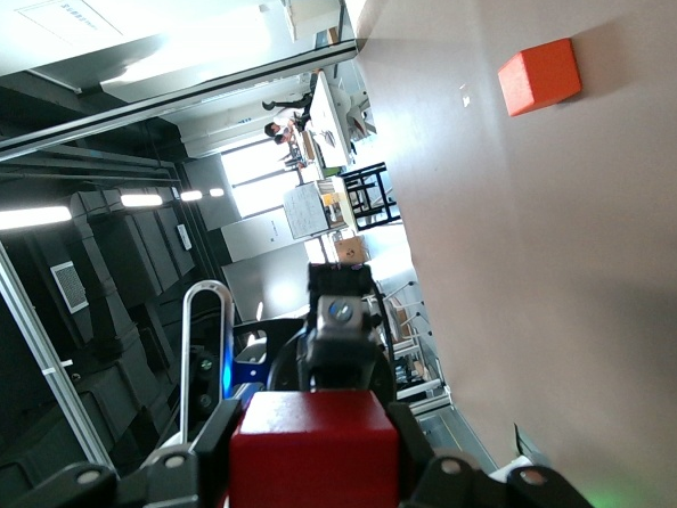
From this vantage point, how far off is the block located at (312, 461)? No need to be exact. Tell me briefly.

Measured from the camera, the block located at (312, 461) is 0.12m away.

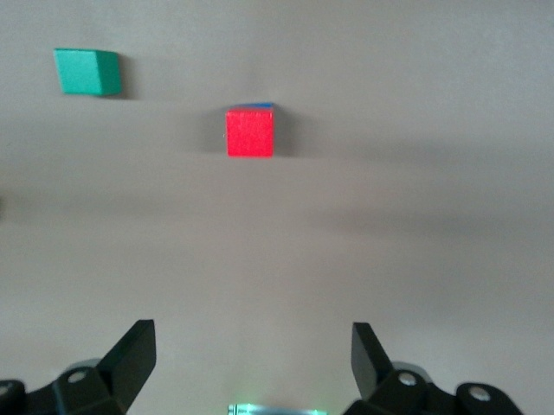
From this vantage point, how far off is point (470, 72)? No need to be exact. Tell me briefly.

Measured from the camera, point (470, 72) is 0.42m away.

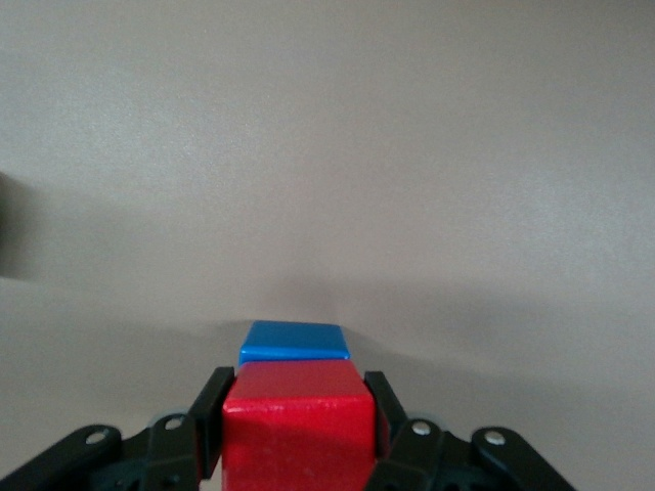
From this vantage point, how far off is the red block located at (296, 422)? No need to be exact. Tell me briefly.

Measured from the camera, the red block located at (296, 422) is 0.13m away.

